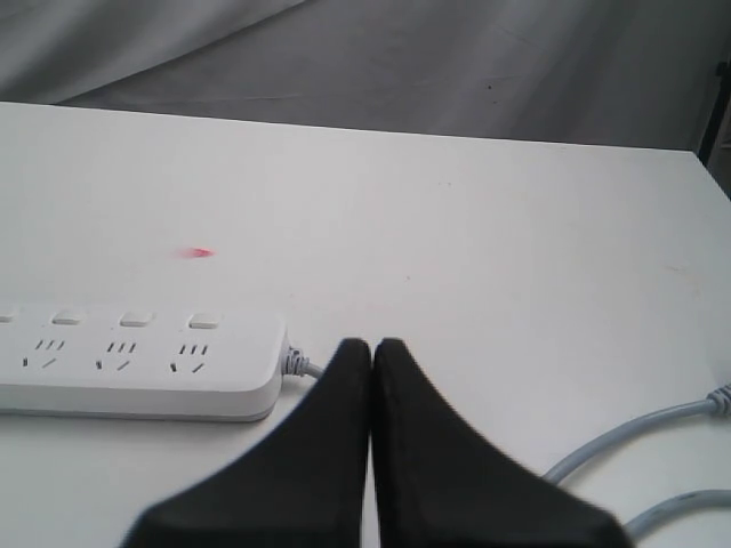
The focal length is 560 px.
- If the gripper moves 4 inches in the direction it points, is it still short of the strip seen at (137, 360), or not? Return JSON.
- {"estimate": true}
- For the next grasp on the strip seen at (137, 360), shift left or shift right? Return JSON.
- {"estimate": "left"}
